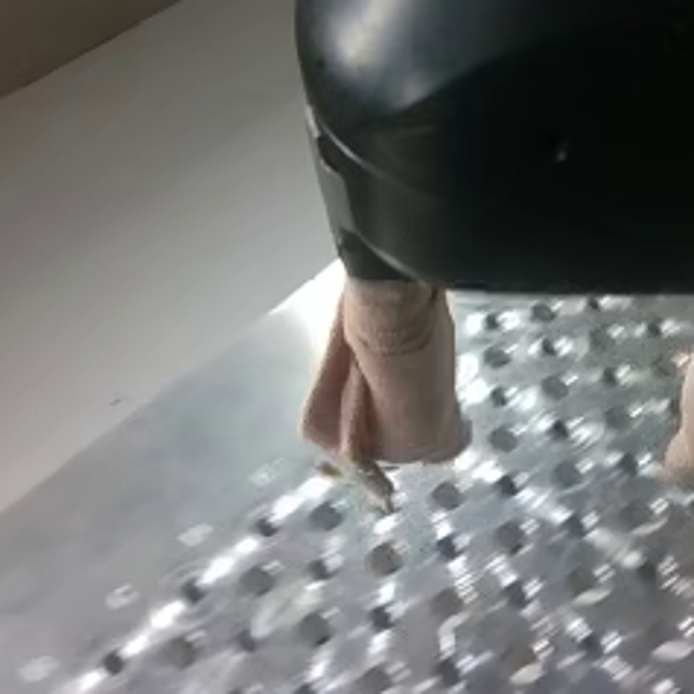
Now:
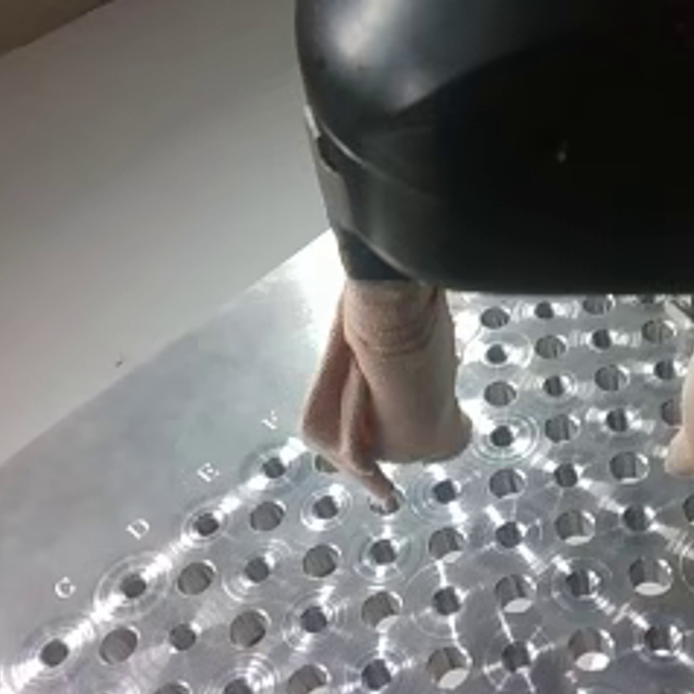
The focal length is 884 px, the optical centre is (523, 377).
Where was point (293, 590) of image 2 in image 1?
[352, 590]
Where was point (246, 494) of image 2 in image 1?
[296, 498]
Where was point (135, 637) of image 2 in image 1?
[192, 646]
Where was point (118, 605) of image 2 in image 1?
[174, 614]
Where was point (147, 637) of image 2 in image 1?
[210, 643]
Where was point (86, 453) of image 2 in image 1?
[127, 466]
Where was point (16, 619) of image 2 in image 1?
[67, 633]
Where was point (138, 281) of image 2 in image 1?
[129, 320]
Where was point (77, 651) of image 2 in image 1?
[134, 662]
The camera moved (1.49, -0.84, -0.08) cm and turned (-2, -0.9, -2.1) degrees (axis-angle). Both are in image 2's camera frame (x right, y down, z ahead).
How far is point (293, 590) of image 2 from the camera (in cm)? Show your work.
Same point in image 1: (352, 590)
Lens distortion: small
Corrected for the turn = (352, 590) rotated by (2, 0.9, 2.1) degrees = (361, 551)
Disparity in x = 361 - 293 = 68 px
Pixels from centre = 361 - 523 = -162 px
Depth = (focal length * move right - pixels from centre * move ahead) / disparity = (884 * 1.49 - (-162) * (-0.08)) / 68 = (1317.16 - 12.96) / 68 = 1304.2 / 68 = 19.2 cm
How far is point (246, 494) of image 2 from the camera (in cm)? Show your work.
Same point in image 1: (296, 498)
Lens distortion: small
Corrected for the turn = (296, 498) rotated by (2, 0.9, 2.1) degrees = (308, 458)
Disparity in x = 308 - 246 = 62 px
Pixels from centre = 308 - 523 = -215 px
Depth = (focal length * move right - pixels from centre * move ahead) / disparity = (884 * 1.49 - (-215) * (-0.08)) / 62 = (1317.16 - 17.2) / 62 = 1299.96 / 62 = 21.0 cm
